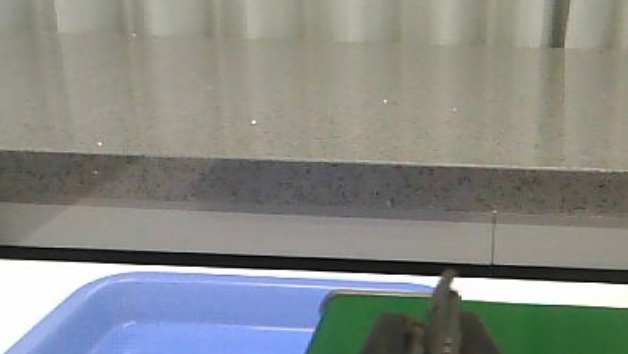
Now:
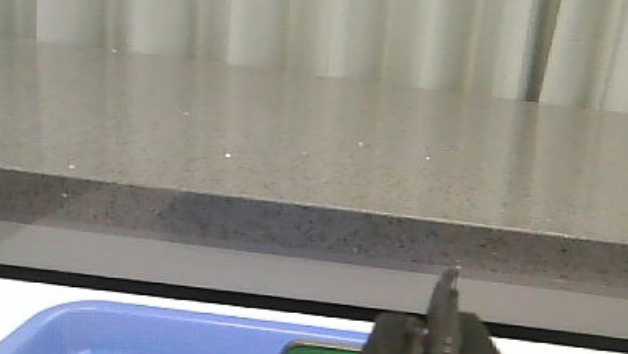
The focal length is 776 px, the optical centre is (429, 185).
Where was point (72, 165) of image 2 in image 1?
[99, 143]
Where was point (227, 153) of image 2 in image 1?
[252, 120]
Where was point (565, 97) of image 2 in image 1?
[591, 41]
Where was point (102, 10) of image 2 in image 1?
out of view
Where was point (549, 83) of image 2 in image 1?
[573, 27]
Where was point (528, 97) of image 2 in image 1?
[553, 44]
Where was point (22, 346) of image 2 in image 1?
[67, 320]
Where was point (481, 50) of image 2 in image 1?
[500, 0]
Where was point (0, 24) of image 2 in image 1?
[20, 20]
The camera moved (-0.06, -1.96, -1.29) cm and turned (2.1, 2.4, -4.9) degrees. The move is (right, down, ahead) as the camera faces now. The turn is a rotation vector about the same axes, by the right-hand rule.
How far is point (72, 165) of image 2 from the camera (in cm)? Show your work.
Match in image 1: (99, 143)
Lens distortion: small
Corrected for the turn = (99, 143) rotated by (-2.1, -2.4, 4.9) degrees = (64, 141)
Parallax in y = 141 - 165 = -24 px
Pixels from centre = 141 - 185 = -44 px
Depth = (focal length * move down - pixels from centre * move ahead) / parallax = (776 * (-1.96) - (-44) * (-1.29)) / (-24) = (-1520.96 - 56.76) / (-24) = -1577.72 / (-24) = 65.7 cm
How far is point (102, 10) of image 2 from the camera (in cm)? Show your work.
Match in image 1: out of view, so can't triangulate
Depth by eye ~ 123.6 cm
